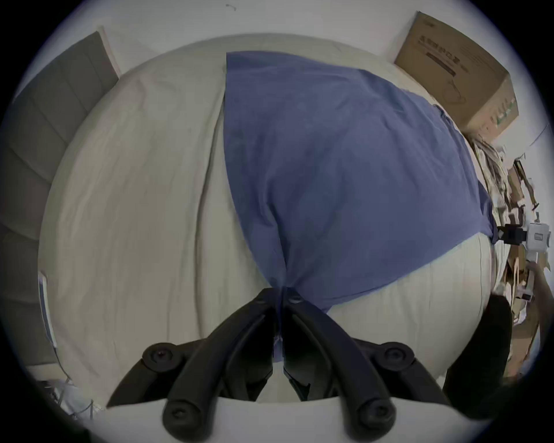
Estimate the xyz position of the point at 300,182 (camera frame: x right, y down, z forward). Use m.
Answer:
(0.019, -0.033, 0.132)

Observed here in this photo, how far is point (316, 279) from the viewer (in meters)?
0.116

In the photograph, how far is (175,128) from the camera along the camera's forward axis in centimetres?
15.1

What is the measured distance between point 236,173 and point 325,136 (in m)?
0.093

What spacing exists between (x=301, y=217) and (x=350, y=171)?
0.066 meters

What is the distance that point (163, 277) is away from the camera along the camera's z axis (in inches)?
4.17

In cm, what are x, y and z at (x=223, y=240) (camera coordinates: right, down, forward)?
(-4.1, 1.3, 12.0)

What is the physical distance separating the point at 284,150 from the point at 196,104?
151 millimetres

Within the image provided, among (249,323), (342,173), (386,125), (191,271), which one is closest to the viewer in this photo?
(249,323)

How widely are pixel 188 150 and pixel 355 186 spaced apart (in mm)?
166

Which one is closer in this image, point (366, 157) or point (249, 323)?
point (249, 323)

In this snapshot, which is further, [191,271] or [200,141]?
[200,141]

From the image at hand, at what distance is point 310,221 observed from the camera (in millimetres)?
126

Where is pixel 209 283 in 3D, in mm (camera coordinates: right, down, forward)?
(-50, 45, 109)

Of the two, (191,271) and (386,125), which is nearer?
(191,271)

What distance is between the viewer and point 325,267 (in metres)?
0.117

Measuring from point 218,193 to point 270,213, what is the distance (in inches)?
1.90

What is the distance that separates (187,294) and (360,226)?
148 mm

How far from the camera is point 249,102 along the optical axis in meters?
0.152

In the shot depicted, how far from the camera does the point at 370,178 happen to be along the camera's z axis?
0.460 feet

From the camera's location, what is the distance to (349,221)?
127 millimetres

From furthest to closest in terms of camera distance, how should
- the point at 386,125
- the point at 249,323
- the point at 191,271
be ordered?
the point at 386,125, the point at 191,271, the point at 249,323

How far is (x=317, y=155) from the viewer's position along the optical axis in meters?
0.138
